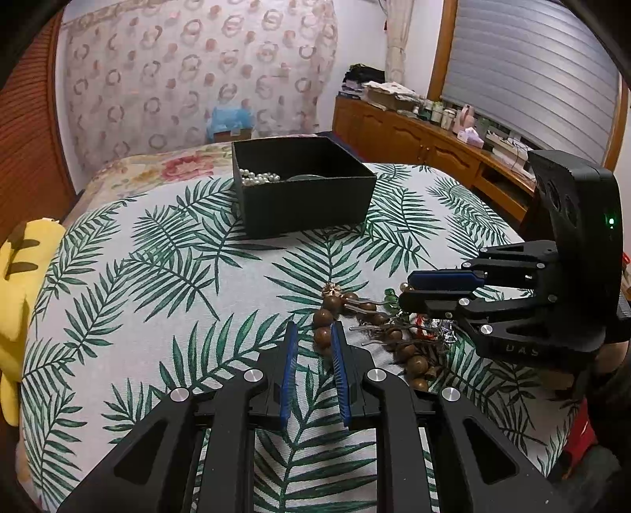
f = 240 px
- Okay, point (277, 318) versus point (448, 403): which one's closer to the camera?
- Point (448, 403).
- Given point (176, 163) and point (250, 118), return the one farther from the camera.
- Point (250, 118).
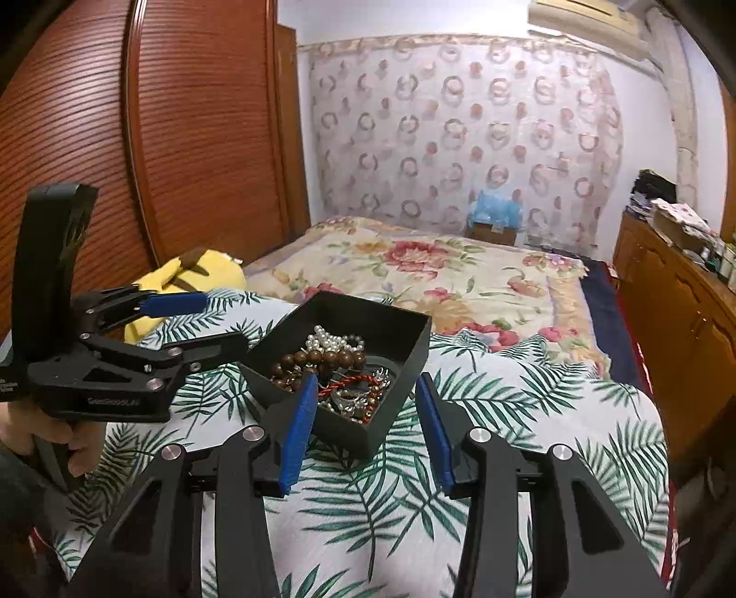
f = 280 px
- Okay, point (391, 361) versus point (363, 229): which one's closer to the camera?
- Point (391, 361).
- Given point (488, 299) and point (335, 522), return the one farther from the camera.
- Point (488, 299).
